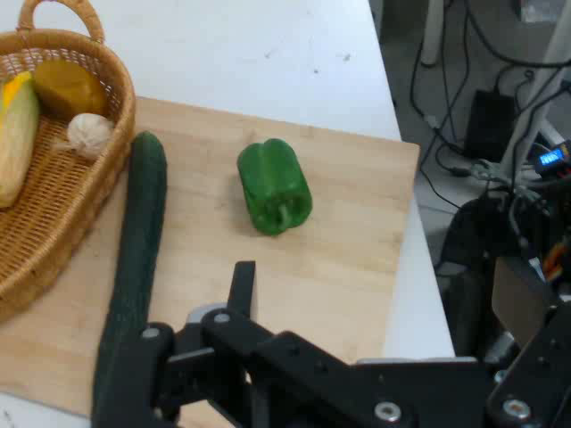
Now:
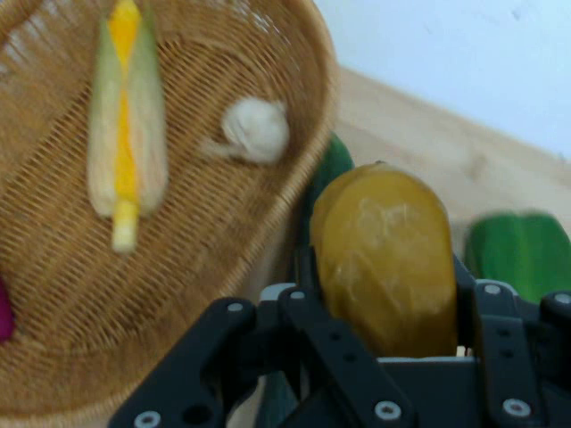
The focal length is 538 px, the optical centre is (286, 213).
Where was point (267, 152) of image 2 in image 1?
[99, 143]
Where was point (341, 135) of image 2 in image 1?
[157, 137]
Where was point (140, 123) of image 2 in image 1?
[6, 140]
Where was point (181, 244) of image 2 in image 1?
[47, 222]
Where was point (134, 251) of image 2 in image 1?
[11, 233]
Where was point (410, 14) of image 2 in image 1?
[199, 67]
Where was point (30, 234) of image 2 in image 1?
out of view
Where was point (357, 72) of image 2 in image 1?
[165, 101]
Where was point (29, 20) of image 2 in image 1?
out of view
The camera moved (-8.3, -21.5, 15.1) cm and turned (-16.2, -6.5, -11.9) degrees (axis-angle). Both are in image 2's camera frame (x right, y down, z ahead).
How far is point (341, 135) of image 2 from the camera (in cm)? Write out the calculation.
In image 1: (157, 137)
Lens distortion: small
With the camera's turn undone = (157, 137) rotated by (16.2, 6.5, 11.9) degrees = (247, -46)
Disparity in y = -46 - 135 = -181 px
Pixels from centre = -46 - 213 = -259 px
Depth = (focal length * move down - pixels from centre * move ahead) / disparity = (538 * (-21.5) - (-259) * 15.1) / (-181) = (-11567 - (-3910.9)) / (-181) = -7656.1 / (-181) = 42.3 cm
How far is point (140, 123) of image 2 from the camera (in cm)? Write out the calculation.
In image 1: (6, 140)
Lens distortion: small
With the camera's turn undone = (6, 140) rotated by (16.2, 6.5, 11.9) degrees = (95, -71)
Disparity in y = -71 - 123 = -194 px
Pixels from centre = -71 - 213 = -284 px
Depth = (focal length * move down - pixels from centre * move ahead) / disparity = (538 * (-21.5) - (-284) * 15.1) / (-194) = (-11567 - (-4288.4)) / (-194) = -7278.6 / (-194) = 37.5 cm
